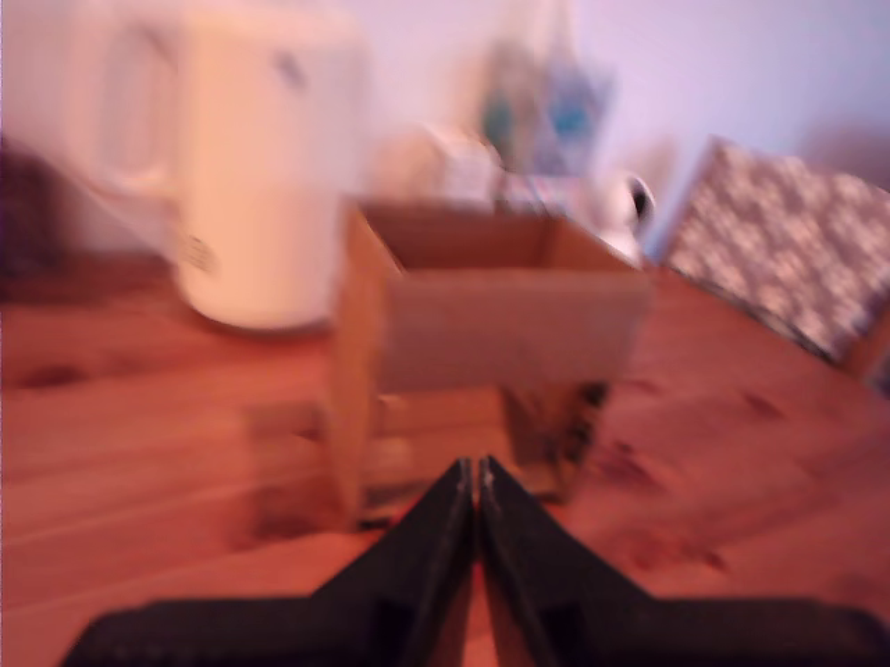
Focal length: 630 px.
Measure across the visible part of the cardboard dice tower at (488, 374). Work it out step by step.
True span ~ 16.4 cm
Opposite edges: (334, 354), (607, 390)
Apparent span = sqrt((607 - 334)**2 + (390 - 354)**2) = 275 px
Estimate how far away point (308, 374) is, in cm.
49.6
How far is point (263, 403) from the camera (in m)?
0.457
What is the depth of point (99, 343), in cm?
48.7
